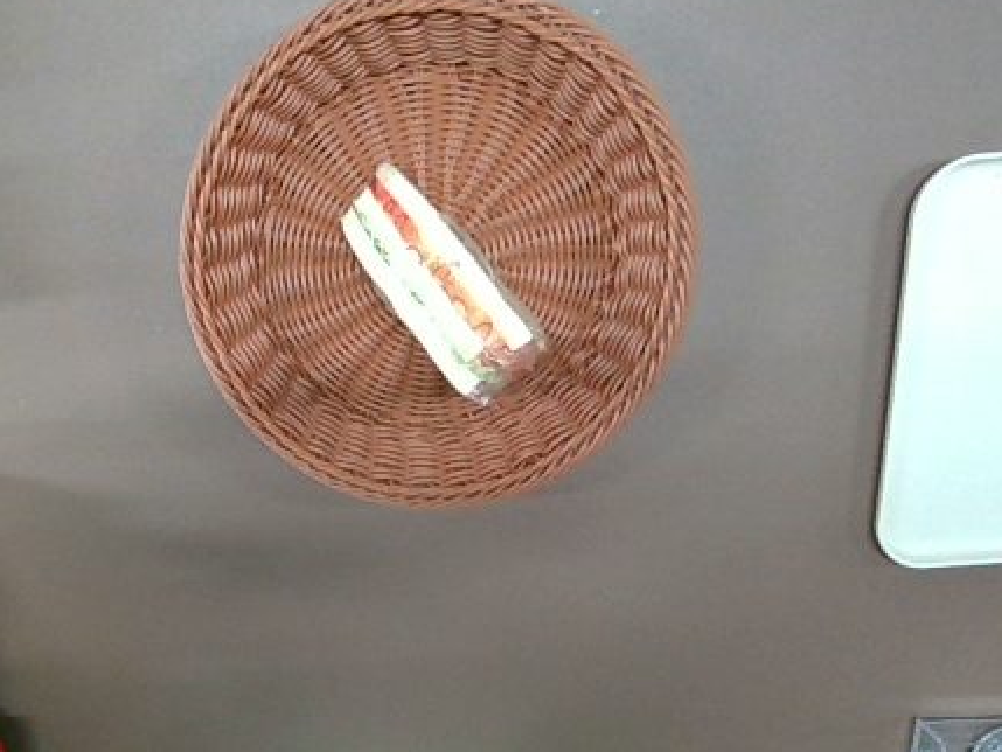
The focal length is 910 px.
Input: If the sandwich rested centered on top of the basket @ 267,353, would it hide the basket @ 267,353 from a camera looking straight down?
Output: No.
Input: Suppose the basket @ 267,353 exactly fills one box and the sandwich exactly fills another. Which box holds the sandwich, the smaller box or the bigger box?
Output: The smaller box.
